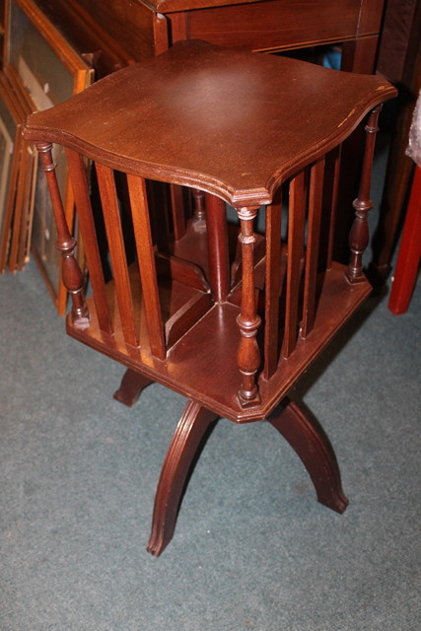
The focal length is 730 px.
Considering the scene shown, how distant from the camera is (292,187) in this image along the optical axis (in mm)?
1032

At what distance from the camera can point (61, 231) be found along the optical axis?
121 centimetres

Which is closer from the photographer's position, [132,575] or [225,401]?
[225,401]

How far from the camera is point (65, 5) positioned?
1788 millimetres

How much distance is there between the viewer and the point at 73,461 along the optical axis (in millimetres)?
1683

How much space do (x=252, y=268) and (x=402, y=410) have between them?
91cm

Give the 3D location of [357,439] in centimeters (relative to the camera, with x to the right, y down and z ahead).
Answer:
(34, 29, 170)

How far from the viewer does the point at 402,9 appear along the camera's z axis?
1.59 metres

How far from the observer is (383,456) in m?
1.66

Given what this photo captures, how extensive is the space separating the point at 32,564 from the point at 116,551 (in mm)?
175

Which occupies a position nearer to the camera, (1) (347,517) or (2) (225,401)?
(2) (225,401)

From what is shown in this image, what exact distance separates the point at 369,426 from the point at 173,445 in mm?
550

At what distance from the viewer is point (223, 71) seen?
123cm

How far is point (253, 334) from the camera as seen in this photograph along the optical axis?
3.49 feet

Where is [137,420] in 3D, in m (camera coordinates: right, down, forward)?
(-0.18, 0.26, 1.77)

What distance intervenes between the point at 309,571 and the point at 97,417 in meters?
0.62

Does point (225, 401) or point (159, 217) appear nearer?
point (225, 401)

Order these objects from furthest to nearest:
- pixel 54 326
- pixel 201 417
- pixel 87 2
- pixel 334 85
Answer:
pixel 54 326, pixel 87 2, pixel 201 417, pixel 334 85

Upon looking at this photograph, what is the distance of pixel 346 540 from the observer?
152cm

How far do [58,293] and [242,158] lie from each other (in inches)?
44.0

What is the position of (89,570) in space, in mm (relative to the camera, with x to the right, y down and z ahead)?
(-249, 523, 1493)

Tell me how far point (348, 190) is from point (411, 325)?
1.43 feet

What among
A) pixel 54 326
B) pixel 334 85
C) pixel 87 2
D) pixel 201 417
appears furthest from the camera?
pixel 54 326
